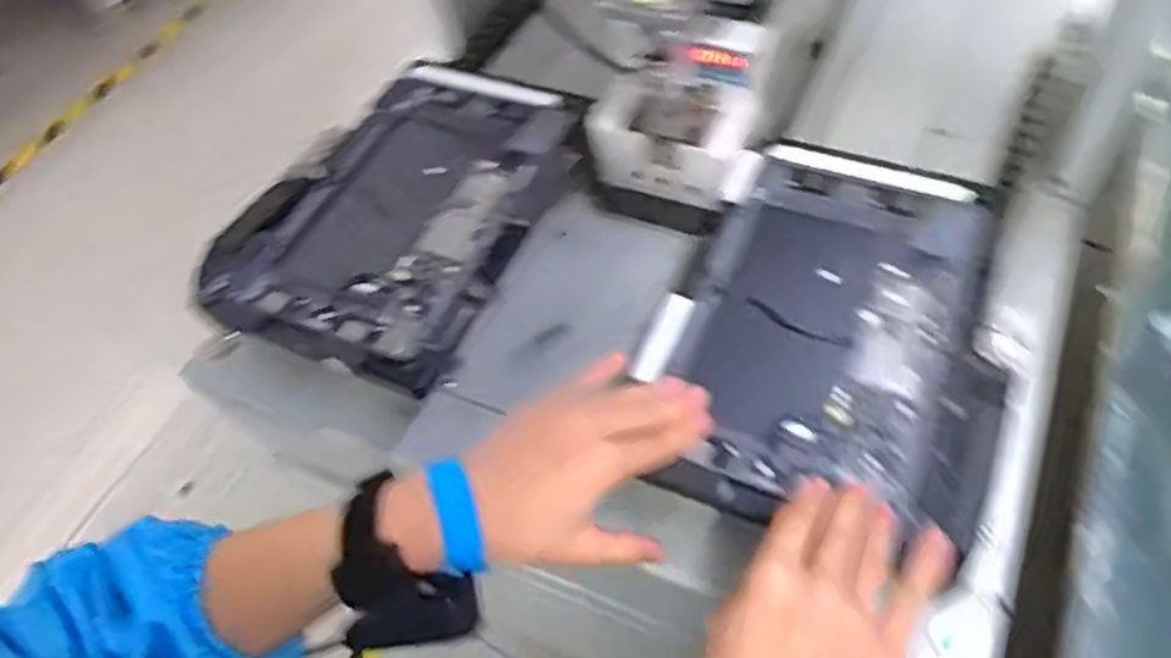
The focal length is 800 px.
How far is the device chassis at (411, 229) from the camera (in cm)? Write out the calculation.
Opposite edges: (488, 75), (300, 356)
Actual size: about 26.4 cm
Size in pixels = sqrt((488 - 300)^2 + (356 - 75)^2) = 338 px
Distance from the camera = focal length * actual size / size in pixels = 800 * 26.4 / 338 = 62.5 cm
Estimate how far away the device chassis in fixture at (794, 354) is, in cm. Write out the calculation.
Opposite edges: (641, 337), (1002, 419)
Actual size: about 24.4 cm
Size in pixels = sqrt((1002 - 641)^2 + (419 - 337)^2) = 370 px
Distance from the camera = focal length * actual size / size in pixels = 800 * 24.4 / 370 = 52.8 cm
